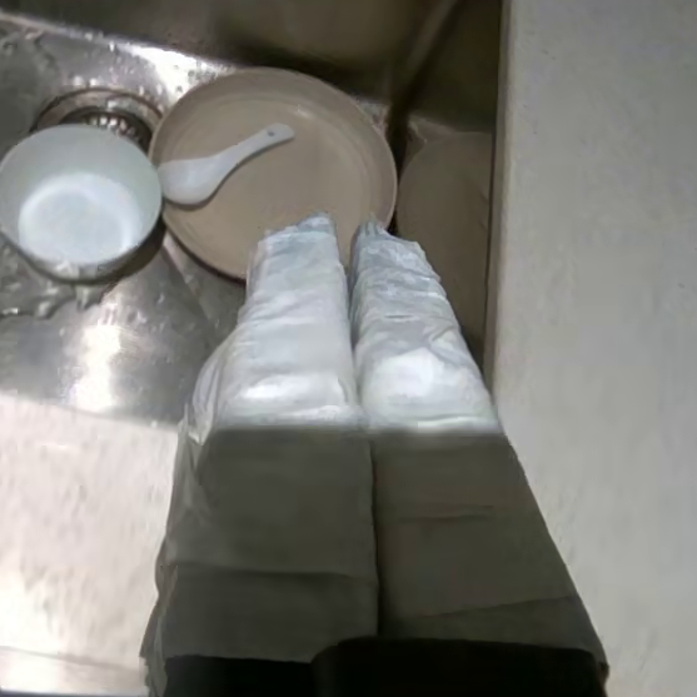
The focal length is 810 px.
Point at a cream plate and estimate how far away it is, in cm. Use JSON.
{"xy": [320, 173], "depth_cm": 67.9}
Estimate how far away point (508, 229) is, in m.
0.425
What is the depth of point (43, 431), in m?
0.347
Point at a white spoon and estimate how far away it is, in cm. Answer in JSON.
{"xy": [219, 165], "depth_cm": 66.4}
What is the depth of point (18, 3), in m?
0.698
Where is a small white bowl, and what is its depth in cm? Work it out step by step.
Location: (76, 199)
Edge pixels: (20, 141), (135, 255)
Size in pixels = sqrt((135 - 20)**2 + (255 - 141)**2) = 162 px
Real size ~ 12.5 cm
Distance = focal length * real size / size in pixels = 810 * 12.5 / 162 = 62.5 cm
